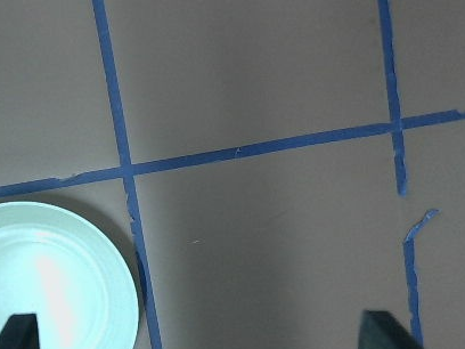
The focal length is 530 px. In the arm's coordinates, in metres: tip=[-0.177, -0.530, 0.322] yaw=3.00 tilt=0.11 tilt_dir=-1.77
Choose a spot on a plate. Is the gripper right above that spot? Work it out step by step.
Plate: pixel (11, 258)
Spot straight below the gripper: (178, 206)
Gap right in the image ≈ -0.150 m
Gap up in the image ≈ -0.045 m
Image right, in the arm's axes = (cos(yaw), sin(yaw)) = (cos(3.00), sin(3.00)) = (-0.990, 0.141)
Image up, in the arm's axes = (-sin(yaw), cos(yaw)) = (-0.141, -0.990)
Move = gap right · image right + gap up · image up = -0.150 · (-0.990, 0.141) + (-0.045) · (-0.141, -0.990) = (0.155, 0.023) m
New position = tip + move = (-0.177, -0.530) + (0.155, 0.023) = (-0.022, -0.507) m
Distance to move = √(0.155² + 0.023²) = 0.157 m
Lined up (within 0.02 m)? 0.157 ≥ 0.02, so no
